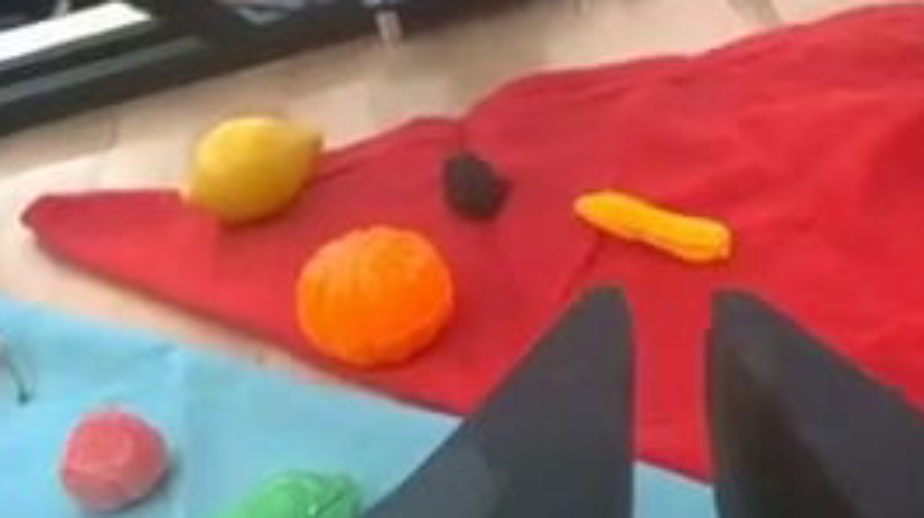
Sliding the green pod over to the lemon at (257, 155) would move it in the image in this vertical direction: up.
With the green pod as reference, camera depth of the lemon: farther.
